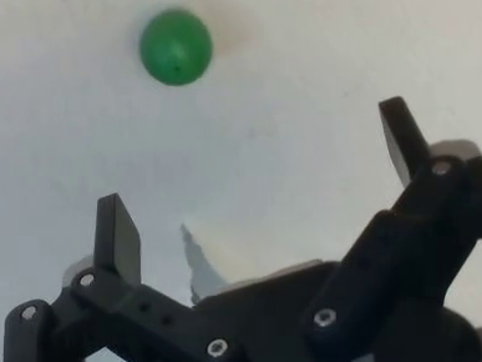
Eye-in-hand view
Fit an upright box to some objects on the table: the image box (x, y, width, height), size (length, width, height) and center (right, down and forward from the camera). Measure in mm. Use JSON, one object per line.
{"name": "green ball", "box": [139, 9, 74, 77], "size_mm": [41, 32, 40], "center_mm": [-40, -84, 466]}

